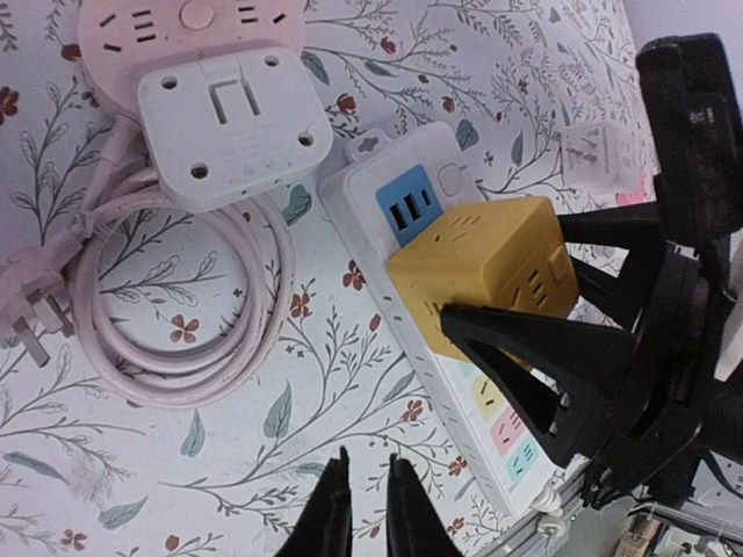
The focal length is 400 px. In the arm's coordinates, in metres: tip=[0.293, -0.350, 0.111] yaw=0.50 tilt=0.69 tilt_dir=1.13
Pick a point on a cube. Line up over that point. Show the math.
Cube: pixel (483, 273)
Spot straight below the gripper: (252, 375)
Error right in the image ≈ 0.059 m
Error up in the image ≈ 0.049 m
Image right, in the arm's axes = (cos(yaw), sin(yaw)) = (cos(0.50), sin(0.50)) = (0.878, 0.479)
Image up, in the arm's axes = (-sin(yaw), cos(yaw)) = (-0.479, 0.878)
Move = error right * image right + error up * image up = 0.059 * (0.878, 0.479) + 0.049 * (-0.479, 0.878) = (0.028, 0.071) m
Goal = tip + move = (0.293, -0.350) + (0.028, 0.071) = (0.321, -0.279) m
Length of the move = sqrt(0.028^2 + 0.071^2) = 0.076 m
Lined up before the move (within 0.02 m)? 0.076 >= 0.02, so no
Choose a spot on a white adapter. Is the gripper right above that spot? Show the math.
White adapter: pixel (226, 116)
Spot straight below the gripper: (252, 375)
Error right in the image ≈ -0.021 m
Error up in the image ≈ 0.104 m
Image right, in the arm's axes = (cos(yaw), sin(yaw)) = (cos(0.50), sin(0.50)) = (0.878, 0.479)
Image up, in the arm's axes = (-sin(yaw), cos(yaw)) = (-0.479, 0.878)
Move = error right * image right + error up * image up = -0.021 * (0.878, 0.479) + 0.104 * (-0.479, 0.878) = (-0.068, 0.081) m
Goal = tip + move = (0.293, -0.350) + (-0.068, 0.081) = (0.225, -0.269) m
Length of the move = sqrt((-0.068)^2 + 0.081^2) = 0.106 m
Lined up (within 0.02 m)? 0.106 >= 0.02, so no
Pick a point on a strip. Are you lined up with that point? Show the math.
Strip: pixel (447, 145)
Spot straight below the gripper: (252, 375)
Error right in the image ≈ 0.099 m
Error up in the image ≈ 0.114 m
Image right, in the arm's axes = (cos(yaw), sin(yaw)) = (cos(0.50), sin(0.50)) = (0.878, 0.479)
Image up, in the arm's axes = (-sin(yaw), cos(yaw)) = (-0.479, 0.878)
Move = error right * image right + error up * image up = 0.099 * (0.878, 0.479) + 0.114 * (-0.479, 0.878) = (0.032, 0.148) m
Goal = tip + move = (0.293, -0.350) + (0.032, 0.148) = (0.325, -0.202) m
Length of the move = sqrt(0.032^2 + 0.148^2) = 0.151 m
Lined up (within 0.02 m)? 0.151 >= 0.02, so no
